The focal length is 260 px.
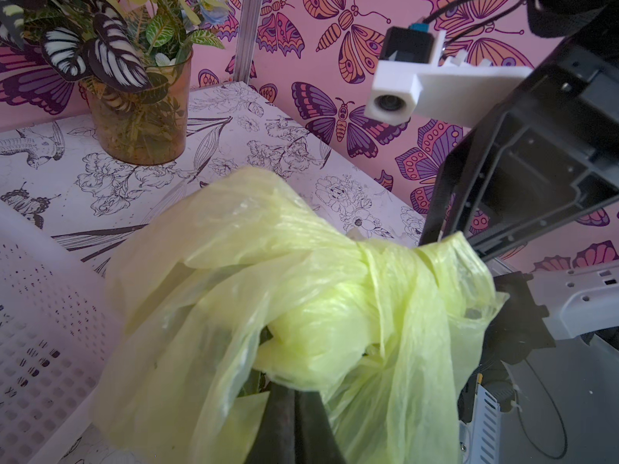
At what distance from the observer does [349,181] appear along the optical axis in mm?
636

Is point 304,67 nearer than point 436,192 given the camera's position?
No

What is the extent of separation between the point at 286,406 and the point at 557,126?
0.173 meters

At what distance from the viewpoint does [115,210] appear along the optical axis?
0.373 meters

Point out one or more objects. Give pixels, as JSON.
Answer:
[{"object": "loose knot", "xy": [387, 261]}]

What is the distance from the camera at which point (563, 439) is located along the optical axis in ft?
1.384

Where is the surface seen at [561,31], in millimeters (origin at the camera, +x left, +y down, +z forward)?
(-155, -116, 167)

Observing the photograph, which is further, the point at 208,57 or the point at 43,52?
the point at 208,57

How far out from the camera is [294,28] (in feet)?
2.097

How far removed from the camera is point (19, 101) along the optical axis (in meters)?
0.404

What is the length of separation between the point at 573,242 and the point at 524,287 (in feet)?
1.157

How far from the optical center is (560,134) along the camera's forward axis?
134mm

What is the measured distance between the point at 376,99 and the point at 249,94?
0.636m

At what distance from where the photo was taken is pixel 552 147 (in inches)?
5.24

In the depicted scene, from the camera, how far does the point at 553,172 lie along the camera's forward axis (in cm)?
13.8

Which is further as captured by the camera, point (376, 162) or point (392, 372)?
point (376, 162)

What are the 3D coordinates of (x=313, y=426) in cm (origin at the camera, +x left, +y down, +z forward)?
(-0.1, 4.4, 6.4)
